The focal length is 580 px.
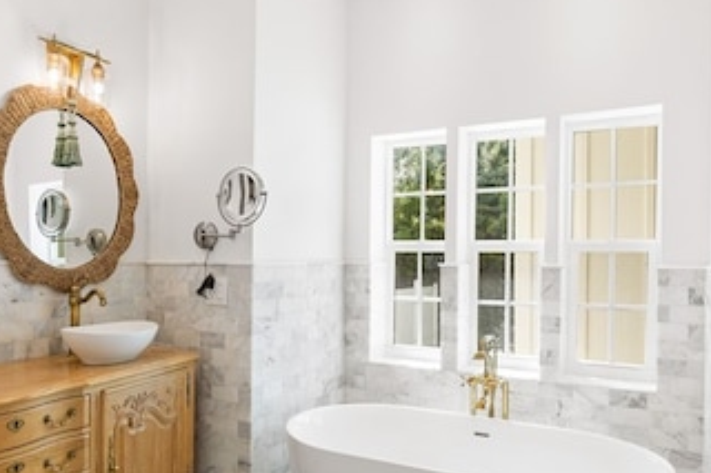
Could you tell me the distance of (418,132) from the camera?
3385 millimetres

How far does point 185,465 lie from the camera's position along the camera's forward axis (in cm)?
257

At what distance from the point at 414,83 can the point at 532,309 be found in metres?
1.44

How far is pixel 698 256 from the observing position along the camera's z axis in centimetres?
269

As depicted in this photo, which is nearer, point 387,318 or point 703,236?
point 703,236

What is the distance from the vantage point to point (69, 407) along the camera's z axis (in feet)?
6.43

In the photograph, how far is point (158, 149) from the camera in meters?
3.06

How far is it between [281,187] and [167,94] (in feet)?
2.58

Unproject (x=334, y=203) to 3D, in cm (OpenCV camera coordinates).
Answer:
(-14, -18, 344)

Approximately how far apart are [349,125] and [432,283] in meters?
1.07

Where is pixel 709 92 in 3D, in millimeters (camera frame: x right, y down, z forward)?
(1568, -629, 2728)

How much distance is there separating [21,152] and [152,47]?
0.97 m

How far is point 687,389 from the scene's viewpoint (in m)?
2.66

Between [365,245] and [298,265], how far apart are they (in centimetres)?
55

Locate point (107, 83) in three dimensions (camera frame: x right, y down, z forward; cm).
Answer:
(-124, -75, 288)

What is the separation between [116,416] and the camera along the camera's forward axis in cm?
216

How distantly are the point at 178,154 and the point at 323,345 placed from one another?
4.30ft

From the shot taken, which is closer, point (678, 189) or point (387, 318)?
point (678, 189)

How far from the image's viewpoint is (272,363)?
2821 millimetres

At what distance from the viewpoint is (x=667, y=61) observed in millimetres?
2826
